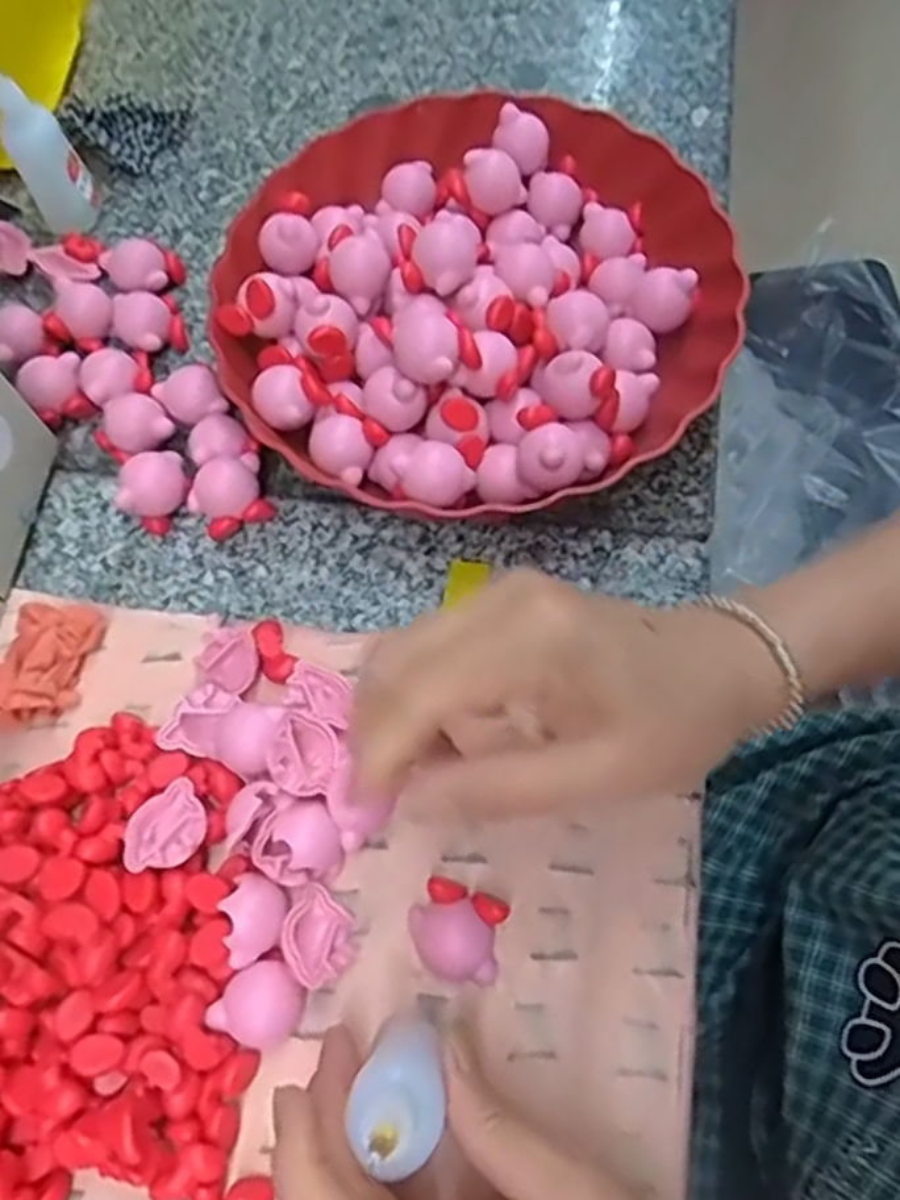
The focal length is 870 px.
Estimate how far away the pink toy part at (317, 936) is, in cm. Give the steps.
Opposite edges: (315, 882), (315, 991)
True size ≈ 4.1 cm
Size in the image = 991 − 882 = 109 px
Depth = focal length × true size / size in the image = 870 × 4.1 / 109 = 32.7 cm
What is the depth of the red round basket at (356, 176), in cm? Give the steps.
Opposite edges: (210, 296), (748, 296)
True size ≈ 25.8 cm
Size in the image = 748 − 210 = 538 px
Depth = focal length × true size / size in the image = 870 × 25.8 / 538 = 41.7 cm
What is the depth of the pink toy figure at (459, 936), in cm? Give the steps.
Opposite edges: (462, 883), (442, 979)
True size ≈ 3.7 cm
Size in the image = √((462 − 442)² + (979 − 883)²) = 98 px
Depth = focal length × true size / size in the image = 870 × 3.7 / 98 = 32.8 cm
